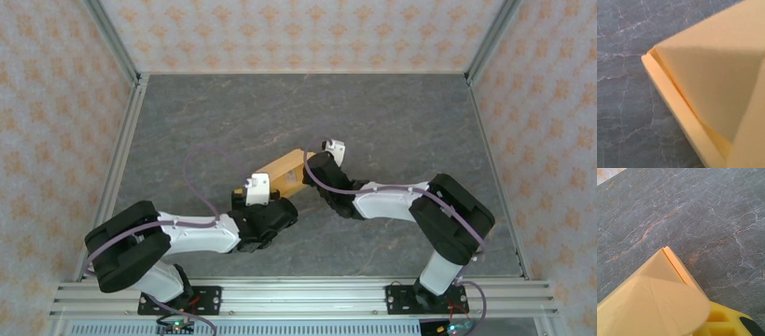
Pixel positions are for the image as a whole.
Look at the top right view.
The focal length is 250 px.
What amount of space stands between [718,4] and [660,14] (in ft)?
0.166

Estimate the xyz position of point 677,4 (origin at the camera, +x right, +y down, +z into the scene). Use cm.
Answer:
(-0.3, -7.0, 22.3)

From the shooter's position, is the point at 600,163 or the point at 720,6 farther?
the point at 720,6

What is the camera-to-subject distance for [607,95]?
179 millimetres

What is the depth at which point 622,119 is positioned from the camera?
0.559 feet

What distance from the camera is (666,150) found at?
0.526ft

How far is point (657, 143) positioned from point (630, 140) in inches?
0.70

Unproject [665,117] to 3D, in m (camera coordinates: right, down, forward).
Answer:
(-0.011, 0.022, 0.171)

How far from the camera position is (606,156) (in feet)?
0.520

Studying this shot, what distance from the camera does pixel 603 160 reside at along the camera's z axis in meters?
0.157

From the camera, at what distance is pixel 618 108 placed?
174mm

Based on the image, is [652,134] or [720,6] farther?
[720,6]

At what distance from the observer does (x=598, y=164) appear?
0.512 feet

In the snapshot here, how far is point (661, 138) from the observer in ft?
0.538

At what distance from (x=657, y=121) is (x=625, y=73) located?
46 mm

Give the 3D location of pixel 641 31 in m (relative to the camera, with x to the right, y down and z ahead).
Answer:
(-0.033, -0.044, 0.209)

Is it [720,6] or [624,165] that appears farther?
[720,6]

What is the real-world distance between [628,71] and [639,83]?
14mm

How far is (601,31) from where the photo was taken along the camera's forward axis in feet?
0.691
